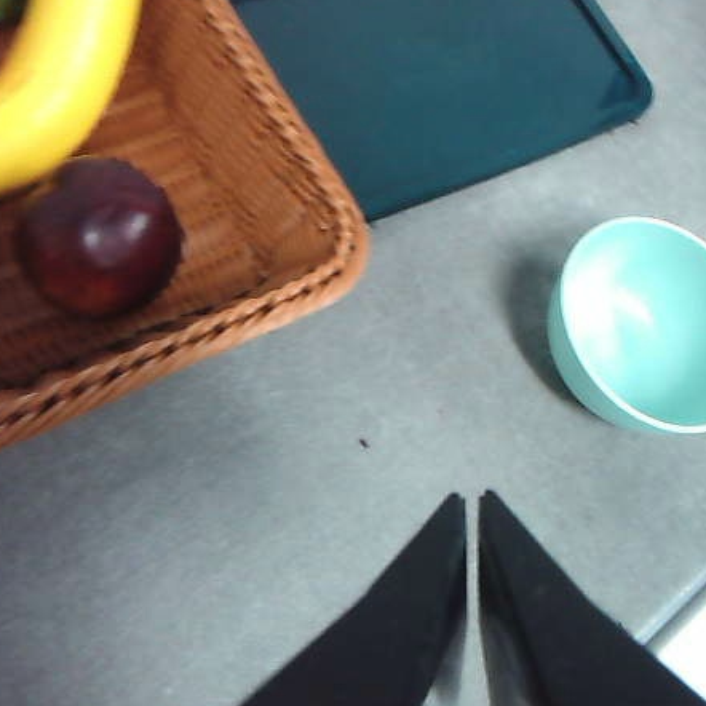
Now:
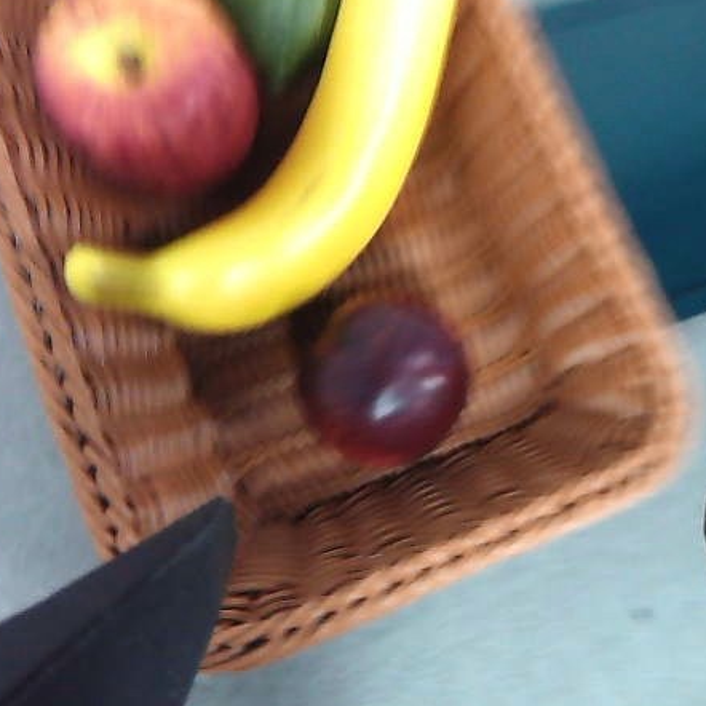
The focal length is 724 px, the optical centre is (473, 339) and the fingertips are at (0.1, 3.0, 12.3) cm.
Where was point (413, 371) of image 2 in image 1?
[120, 204]
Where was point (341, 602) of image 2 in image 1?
[63, 389]
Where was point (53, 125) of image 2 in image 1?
out of view
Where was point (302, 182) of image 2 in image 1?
[13, 78]
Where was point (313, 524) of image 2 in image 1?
[43, 376]
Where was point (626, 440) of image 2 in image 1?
[321, 260]
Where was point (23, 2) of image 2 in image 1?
out of view
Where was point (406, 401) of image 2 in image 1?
[115, 229]
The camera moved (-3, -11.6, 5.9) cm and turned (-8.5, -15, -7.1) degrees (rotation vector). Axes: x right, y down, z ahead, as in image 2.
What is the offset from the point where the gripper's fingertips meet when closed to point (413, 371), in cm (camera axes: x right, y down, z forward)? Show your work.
In image 1: (120, 204)
Lens distortion: small
Corrected for the turn = (120, 204) rotated by (8.5, 15, 7.1) degrees = (347, 75)
Disparity in y = 75 - 371 = -296 px
Pixels from centre = 75 - 339 = -264 px
Depth = (focal length × move down - pixels from centre × move ahead) / disparity = (724 × (-11.6) - (-264) × 5.9) / (-296) = (-8398.4 - (-1557.6)) / (-296) = -6840.8 / (-296) = 23.1 cm
Right of the camera = (x - centre x) × depth / focal length = (413 - 473) × 23.1 / 724 = -1.9 cm
Down from the camera = (y - centre y) × depth / focal length = (371 - 339) × 23.1 / 724 = 1.0 cm
Offset = (right, down, depth) - fingertips = (-1.9, 1.0, 23.1) - (0.1, 3.0, 12.3) = (-2.0, -2.0, 10.8) cm
Between the fingers? no
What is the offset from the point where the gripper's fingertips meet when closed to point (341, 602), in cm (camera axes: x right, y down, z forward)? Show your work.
In image 1: (63, 389)
Lens distortion: small
Corrected for the turn = (63, 389) rotated by (8.5, 15, 7.1) degrees = (288, 246)
Disparity in y = 246 - 602 = -356 px
Pixels from centre = 246 - 339 = -93 px
Depth = (focal length × move down - pixels from centre × move ahead) / disparity = (724 × (-11.6) - (-93) × 5.9) / (-356) = (-8398.4 - (-548.7)) / (-356) = -7849.7 / (-356) = 22.0 cm
Right of the camera = (x - centre x) × depth / focal length = (341 - 473) × 22.0 / 724 = -4.0 cm
Down from the camera = (y - centre y) × depth / focal length = (602 - 339) × 22.0 / 724 = 8.0 cm
Offset = (right, down, depth) - fingertips = (-4.0, 8.0, 22.0) - (0.1, 3.0, 12.3) = (-4.1, 5.0, 9.7) cm
Between the fingers? no
